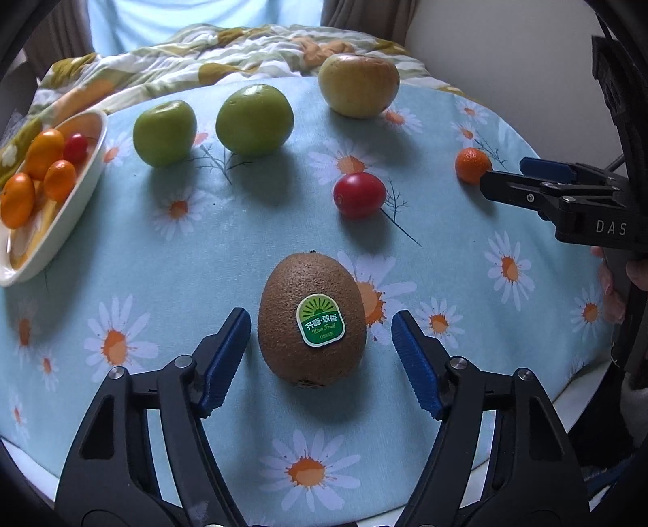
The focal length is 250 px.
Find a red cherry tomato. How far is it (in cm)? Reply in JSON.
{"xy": [359, 194], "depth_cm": 14.3}
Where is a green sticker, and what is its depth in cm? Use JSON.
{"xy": [320, 322], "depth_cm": 9.4}
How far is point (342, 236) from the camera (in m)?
0.154
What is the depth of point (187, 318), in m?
0.120
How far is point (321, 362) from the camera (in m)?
0.090
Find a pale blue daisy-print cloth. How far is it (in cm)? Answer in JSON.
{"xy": [169, 247], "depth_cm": 13.6}
